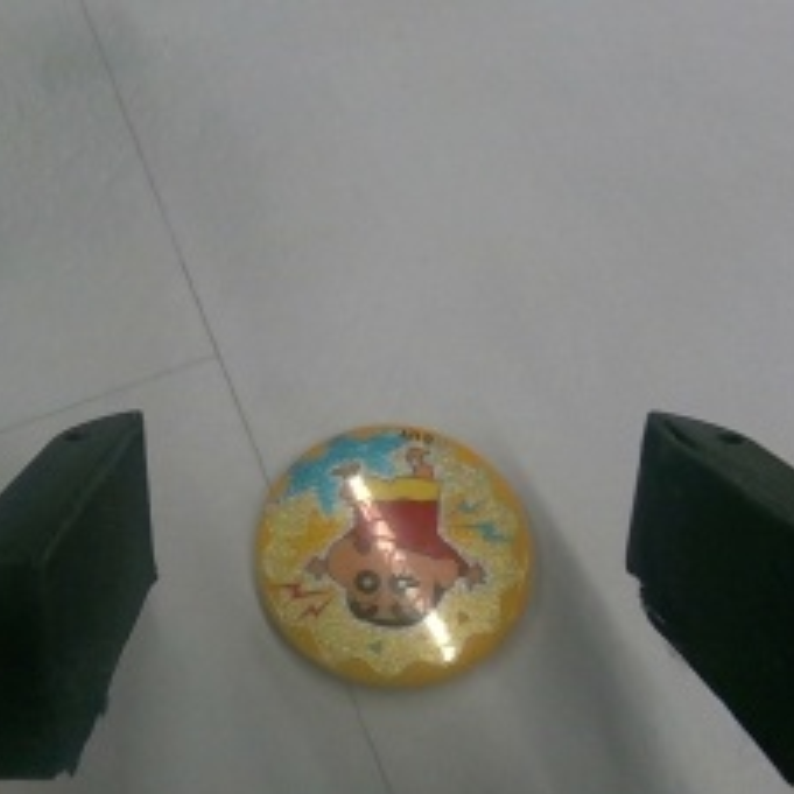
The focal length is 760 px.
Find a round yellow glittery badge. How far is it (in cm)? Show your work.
Pixel: (393, 533)
Edges: (260, 556), (529, 556)
Span in pixels = 529 - 260 = 269 px
Real span ≈ 4.2 cm
Distance from the camera = focal length × real span / span in pixels = 760 × 4.2 / 269 = 11.9 cm
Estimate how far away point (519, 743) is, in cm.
11.1
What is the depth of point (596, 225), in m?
0.154
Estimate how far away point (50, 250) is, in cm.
15.8
